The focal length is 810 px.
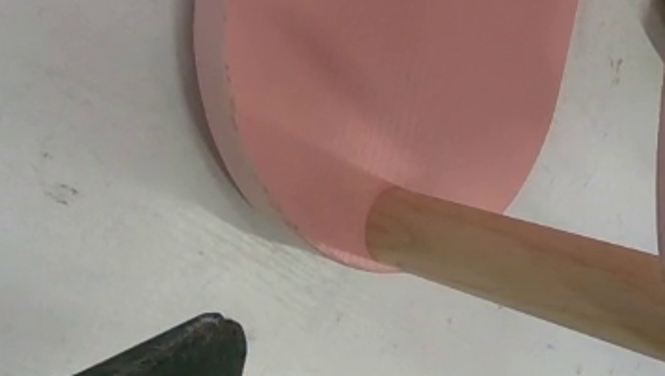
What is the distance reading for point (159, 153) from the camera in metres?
0.283

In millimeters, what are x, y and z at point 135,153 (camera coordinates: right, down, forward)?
(-61, -10, 278)

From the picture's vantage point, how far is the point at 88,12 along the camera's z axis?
262 millimetres

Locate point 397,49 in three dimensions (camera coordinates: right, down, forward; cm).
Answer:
(2.5, -5.1, 30.3)

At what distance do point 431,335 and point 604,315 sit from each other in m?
0.167

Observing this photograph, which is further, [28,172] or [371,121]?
[371,121]

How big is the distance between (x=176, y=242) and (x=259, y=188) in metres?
0.037

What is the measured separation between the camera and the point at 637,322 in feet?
0.703

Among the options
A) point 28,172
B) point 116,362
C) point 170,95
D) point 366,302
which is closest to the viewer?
point 116,362

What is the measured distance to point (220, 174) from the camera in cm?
29.9

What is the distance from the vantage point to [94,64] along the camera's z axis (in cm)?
26.5

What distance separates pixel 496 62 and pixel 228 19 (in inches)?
5.05

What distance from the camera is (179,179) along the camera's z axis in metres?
0.289

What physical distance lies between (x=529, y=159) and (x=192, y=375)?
26.1 centimetres

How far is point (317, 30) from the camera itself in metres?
0.280

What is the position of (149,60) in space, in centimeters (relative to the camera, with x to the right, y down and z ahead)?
(-5.5, -4.0, 27.5)

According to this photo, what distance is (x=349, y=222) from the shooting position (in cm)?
30.1

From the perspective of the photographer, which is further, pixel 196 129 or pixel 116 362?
pixel 196 129

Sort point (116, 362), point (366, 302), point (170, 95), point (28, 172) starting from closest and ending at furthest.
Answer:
point (116, 362) < point (28, 172) < point (170, 95) < point (366, 302)

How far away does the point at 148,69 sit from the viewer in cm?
27.6

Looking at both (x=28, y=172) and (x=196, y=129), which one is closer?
(x=28, y=172)

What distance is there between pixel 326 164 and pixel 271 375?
0.304 feet

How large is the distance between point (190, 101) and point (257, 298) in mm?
79
